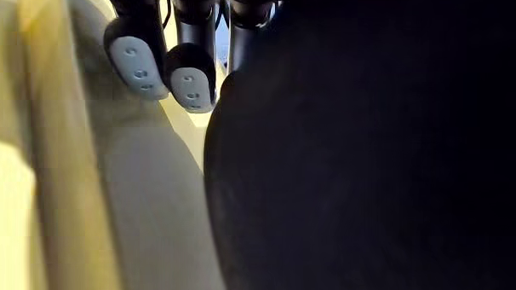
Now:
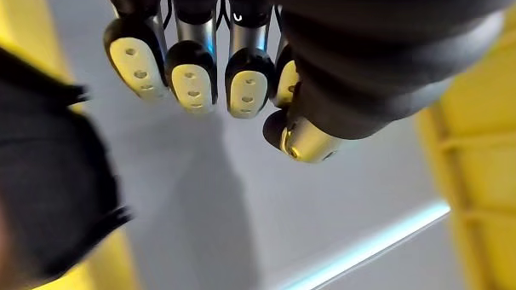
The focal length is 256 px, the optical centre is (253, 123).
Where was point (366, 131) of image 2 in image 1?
on the gripper
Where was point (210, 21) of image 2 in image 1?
on the gripper
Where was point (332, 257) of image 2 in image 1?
out of view
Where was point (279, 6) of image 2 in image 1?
on the gripper
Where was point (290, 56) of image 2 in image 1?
on the gripper
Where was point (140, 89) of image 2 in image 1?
on the gripper
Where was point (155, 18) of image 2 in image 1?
on the gripper
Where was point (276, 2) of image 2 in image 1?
on the gripper
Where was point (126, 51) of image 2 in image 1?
on the gripper
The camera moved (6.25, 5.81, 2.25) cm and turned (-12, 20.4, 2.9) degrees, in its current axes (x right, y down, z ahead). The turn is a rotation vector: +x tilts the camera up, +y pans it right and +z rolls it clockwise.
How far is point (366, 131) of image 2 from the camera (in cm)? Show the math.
In image 1: it moves with the camera, so can't triangulate
Estimated depth ~ 8.0 cm
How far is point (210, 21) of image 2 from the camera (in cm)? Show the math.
In image 1: it moves with the camera, so can't triangulate
Estimated depth ~ 11.7 cm
